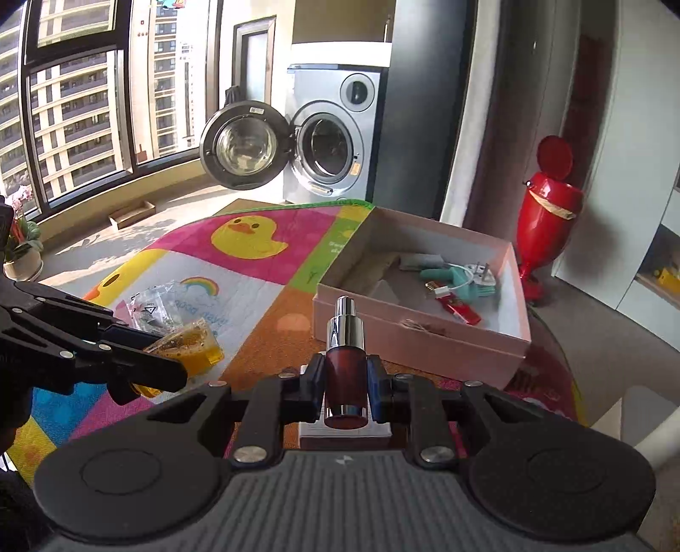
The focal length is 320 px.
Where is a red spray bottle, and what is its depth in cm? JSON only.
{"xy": [345, 365], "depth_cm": 12.0}
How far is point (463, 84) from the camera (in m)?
0.977
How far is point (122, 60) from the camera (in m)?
1.194
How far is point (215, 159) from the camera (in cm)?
149.6
